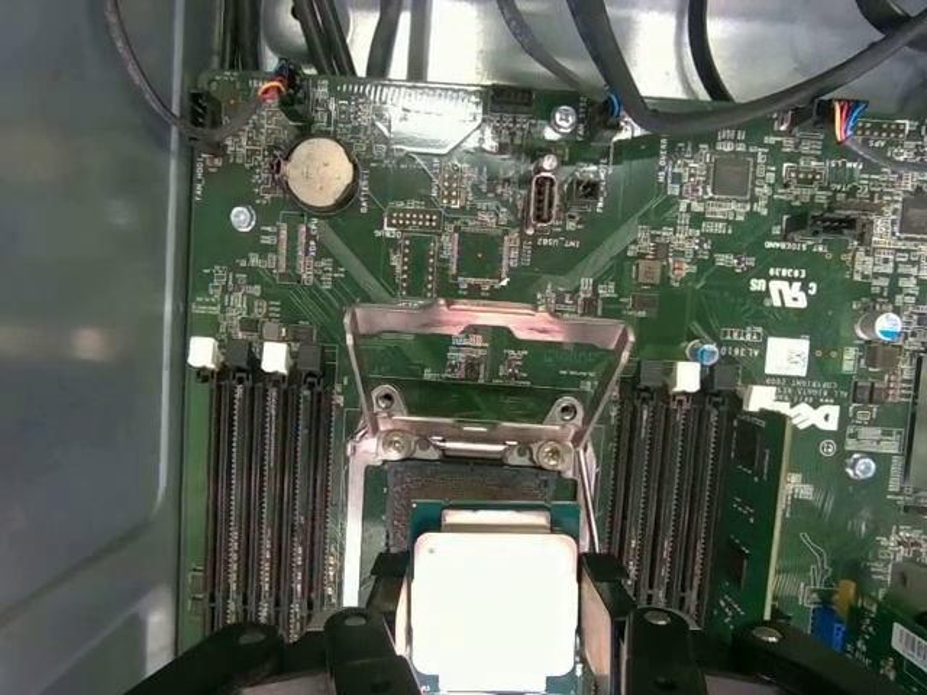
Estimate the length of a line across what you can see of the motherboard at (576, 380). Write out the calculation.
Real size ≈ 22.2 cm
Endpoints: (190, 358), (917, 401)
Apparent size = √((917 − 190)² + (401 − 358)²) = 728 px
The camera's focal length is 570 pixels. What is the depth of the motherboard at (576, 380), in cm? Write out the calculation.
Depth = focal length × real size ÷ apparent size = 570 × 22.2 ÷ 728 = 17.4 cm
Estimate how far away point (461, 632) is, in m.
0.145
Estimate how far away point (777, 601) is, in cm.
18.4
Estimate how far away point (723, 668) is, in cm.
10.2
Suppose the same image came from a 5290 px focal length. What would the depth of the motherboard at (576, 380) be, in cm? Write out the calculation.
Depth = focal length × real size ÷ apparent size = 5290 × 22.2 ÷ 728 = 161.3 cm
